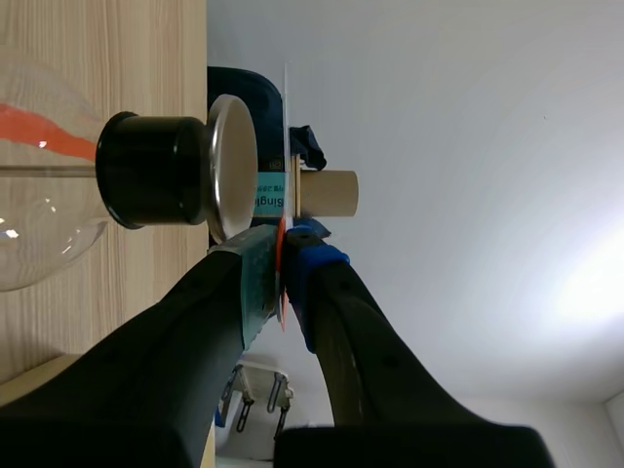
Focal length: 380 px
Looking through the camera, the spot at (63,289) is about 250 mm away.
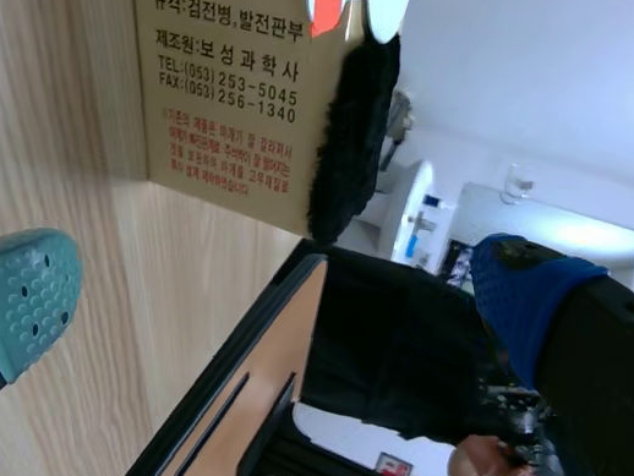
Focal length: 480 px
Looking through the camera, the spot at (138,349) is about 313 mm away.
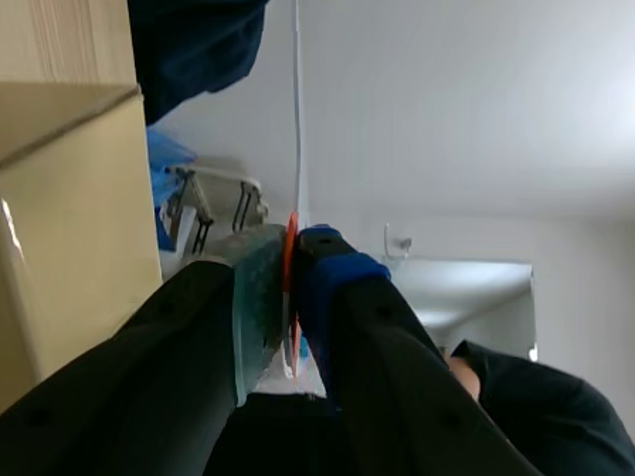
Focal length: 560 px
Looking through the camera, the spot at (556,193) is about 2124 mm away.
